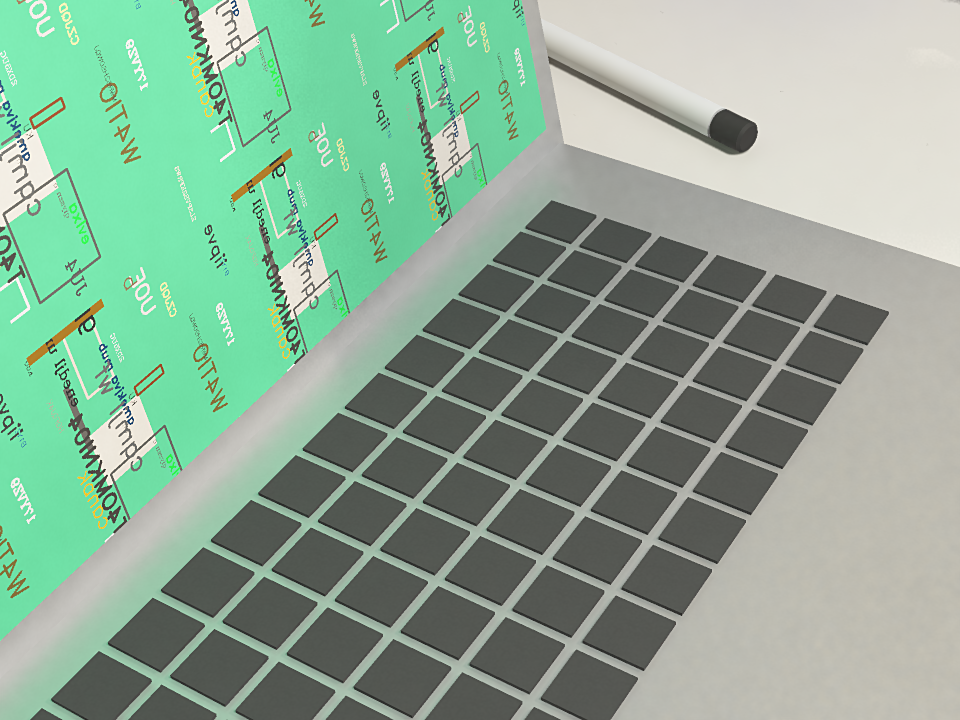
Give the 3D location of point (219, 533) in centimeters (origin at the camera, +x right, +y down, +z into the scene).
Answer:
(-6.5, 4.3, 41.0)

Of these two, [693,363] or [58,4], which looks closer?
[58,4]

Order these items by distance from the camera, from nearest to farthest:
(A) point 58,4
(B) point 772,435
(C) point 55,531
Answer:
1. (A) point 58,4
2. (C) point 55,531
3. (B) point 772,435

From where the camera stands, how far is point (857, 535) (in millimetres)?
405

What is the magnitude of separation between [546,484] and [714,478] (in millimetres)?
43

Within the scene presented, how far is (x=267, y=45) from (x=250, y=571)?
0.432 ft

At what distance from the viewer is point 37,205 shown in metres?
0.36

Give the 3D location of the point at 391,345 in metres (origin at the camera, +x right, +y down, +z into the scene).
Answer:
(-0.025, -0.004, 0.465)

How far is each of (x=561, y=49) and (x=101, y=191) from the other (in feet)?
0.84

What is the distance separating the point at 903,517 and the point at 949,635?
0.04m

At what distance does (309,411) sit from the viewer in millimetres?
445

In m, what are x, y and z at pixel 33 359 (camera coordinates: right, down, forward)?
(-0.100, 0.000, 0.370)

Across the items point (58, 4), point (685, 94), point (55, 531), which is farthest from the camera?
point (685, 94)

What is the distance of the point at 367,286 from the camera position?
1.534 feet

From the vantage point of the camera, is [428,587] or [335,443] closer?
[428,587]

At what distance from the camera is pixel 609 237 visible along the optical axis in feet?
1.64

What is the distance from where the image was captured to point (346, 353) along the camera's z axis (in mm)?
463

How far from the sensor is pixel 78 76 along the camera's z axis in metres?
0.37

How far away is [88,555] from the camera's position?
0.40m

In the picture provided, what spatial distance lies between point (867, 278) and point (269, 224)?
0.18 metres

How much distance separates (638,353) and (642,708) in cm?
12.1

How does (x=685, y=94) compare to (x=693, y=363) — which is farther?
(x=685, y=94)

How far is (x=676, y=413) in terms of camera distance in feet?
1.44
